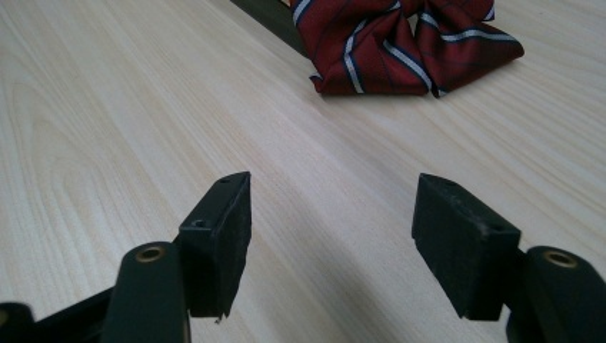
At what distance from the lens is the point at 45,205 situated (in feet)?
0.543

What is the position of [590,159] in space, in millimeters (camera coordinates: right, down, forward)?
(157, -6, 168)

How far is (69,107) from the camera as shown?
19.8 cm

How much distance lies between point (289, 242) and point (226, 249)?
0.078 metres

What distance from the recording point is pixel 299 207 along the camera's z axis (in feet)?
0.526

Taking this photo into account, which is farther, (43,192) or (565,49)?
(565,49)

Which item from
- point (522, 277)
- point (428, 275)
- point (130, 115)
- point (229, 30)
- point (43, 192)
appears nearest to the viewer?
point (522, 277)

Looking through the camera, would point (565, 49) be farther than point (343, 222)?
Yes

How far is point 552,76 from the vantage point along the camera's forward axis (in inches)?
7.79

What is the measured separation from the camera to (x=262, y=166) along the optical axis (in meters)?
0.172

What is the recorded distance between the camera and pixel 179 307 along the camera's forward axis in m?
0.053

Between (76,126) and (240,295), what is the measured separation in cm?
14.8

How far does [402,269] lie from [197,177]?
0.376ft

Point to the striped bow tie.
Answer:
[410,43]

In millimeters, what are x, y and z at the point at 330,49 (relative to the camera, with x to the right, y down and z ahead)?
(17, -71, 181)

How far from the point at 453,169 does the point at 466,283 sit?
108 millimetres

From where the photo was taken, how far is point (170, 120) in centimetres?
19.0

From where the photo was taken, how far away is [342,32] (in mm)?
180
